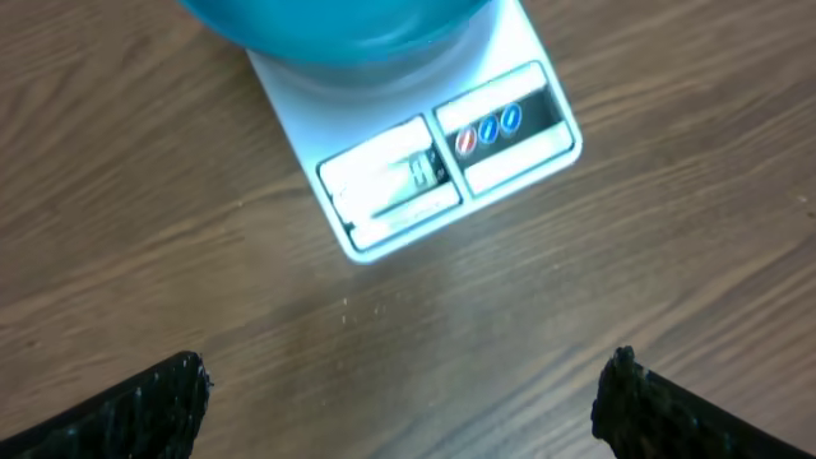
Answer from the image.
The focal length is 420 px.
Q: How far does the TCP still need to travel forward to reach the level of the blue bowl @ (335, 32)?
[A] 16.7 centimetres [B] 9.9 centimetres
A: A
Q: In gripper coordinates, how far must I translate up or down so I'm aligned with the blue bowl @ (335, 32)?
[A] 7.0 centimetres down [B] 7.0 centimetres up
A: B
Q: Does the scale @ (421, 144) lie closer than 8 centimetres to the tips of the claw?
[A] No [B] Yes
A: A
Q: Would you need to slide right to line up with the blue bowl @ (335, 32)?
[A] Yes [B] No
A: B
